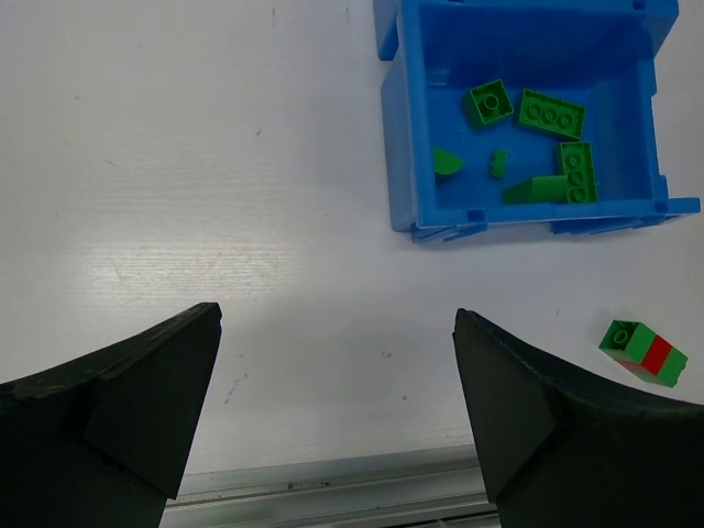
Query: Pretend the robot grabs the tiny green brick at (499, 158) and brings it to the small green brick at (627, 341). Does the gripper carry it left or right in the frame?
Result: right
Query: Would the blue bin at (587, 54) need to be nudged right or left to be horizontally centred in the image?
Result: left
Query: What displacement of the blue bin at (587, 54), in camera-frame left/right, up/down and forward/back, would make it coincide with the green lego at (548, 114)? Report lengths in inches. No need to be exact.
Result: left by 0, down by 1, forward by 2
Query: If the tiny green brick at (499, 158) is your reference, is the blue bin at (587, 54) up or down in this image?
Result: up
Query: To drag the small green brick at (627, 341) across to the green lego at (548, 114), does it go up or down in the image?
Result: up
